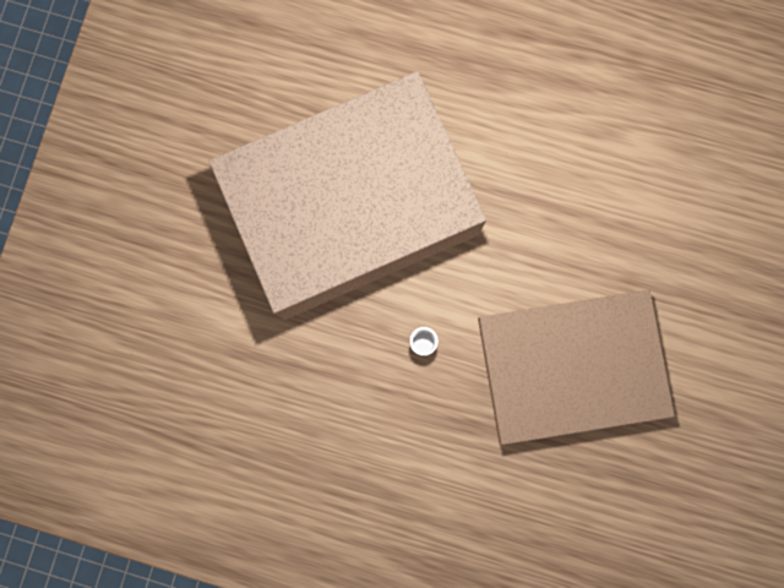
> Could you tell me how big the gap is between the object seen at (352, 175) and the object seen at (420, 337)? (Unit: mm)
77
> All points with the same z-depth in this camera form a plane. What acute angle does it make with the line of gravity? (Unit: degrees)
84
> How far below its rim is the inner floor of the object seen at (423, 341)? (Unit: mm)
32
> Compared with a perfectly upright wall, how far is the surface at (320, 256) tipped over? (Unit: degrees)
90
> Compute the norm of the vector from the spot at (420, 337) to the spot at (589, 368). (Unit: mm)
203
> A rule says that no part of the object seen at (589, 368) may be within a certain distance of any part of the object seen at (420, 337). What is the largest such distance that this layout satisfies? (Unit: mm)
54
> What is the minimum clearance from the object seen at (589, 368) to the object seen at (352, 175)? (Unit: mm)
93
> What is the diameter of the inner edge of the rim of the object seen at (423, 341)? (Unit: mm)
28
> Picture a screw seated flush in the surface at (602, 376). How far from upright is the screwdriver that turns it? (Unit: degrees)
0
